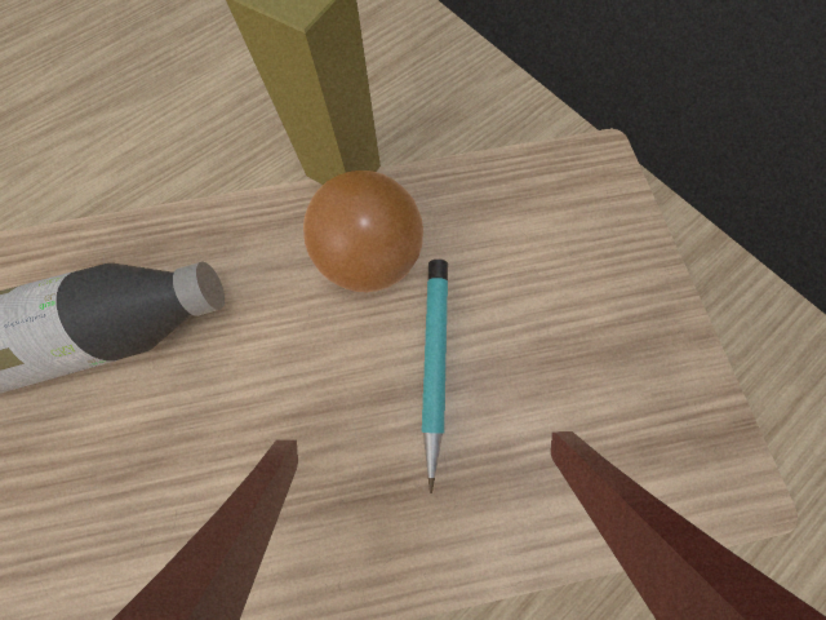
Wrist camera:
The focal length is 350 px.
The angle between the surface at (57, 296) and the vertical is 84°.
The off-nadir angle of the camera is 17°.
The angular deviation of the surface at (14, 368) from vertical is 29°.
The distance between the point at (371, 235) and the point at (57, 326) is 0.167 m.
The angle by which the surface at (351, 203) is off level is 6°.
